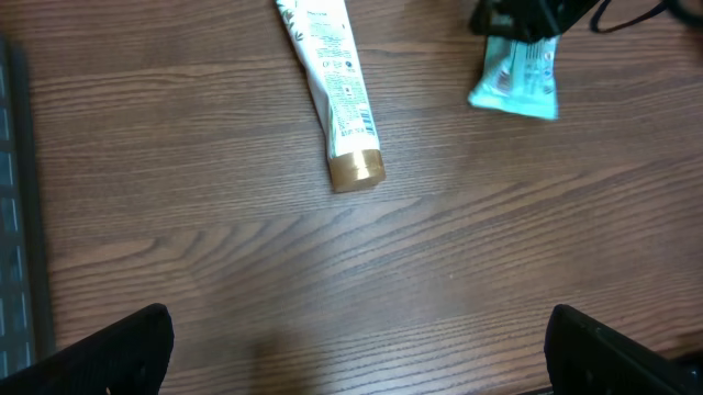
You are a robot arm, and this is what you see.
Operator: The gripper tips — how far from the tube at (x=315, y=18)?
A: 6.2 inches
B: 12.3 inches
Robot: B
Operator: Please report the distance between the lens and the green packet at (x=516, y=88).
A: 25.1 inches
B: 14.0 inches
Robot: B
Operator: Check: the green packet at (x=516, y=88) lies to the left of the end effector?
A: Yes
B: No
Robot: B
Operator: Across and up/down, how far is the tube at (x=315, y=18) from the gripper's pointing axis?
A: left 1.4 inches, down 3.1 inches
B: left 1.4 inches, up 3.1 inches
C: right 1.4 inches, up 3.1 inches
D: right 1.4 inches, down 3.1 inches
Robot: B
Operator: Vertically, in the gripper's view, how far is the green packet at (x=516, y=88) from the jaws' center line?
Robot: Up 0.6 inches.
